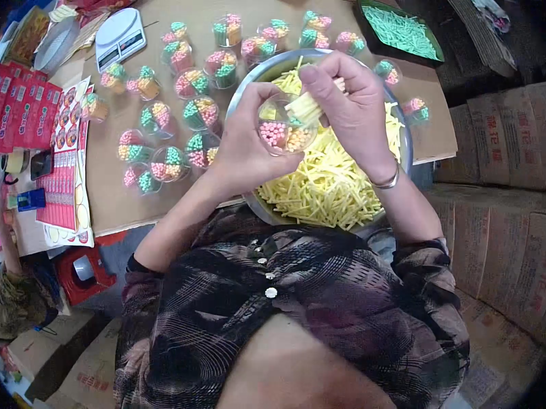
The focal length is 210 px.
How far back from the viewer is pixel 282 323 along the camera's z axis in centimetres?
17.6

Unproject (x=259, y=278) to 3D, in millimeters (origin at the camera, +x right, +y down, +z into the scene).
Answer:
(-13, 71, 192)

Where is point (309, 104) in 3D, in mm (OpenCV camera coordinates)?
(31, -83, 159)

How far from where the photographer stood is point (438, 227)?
0.241 metres

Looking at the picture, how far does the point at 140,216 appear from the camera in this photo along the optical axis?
36.6 cm

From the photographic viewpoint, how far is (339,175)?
0.307 meters

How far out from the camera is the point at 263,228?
29.2 cm

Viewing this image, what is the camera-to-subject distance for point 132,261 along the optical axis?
10.57 inches

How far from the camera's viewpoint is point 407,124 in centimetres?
32.1

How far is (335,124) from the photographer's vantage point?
0.513 ft

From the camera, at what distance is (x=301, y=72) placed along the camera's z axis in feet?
0.434

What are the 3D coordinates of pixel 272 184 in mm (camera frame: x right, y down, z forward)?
(-1, -31, 328)
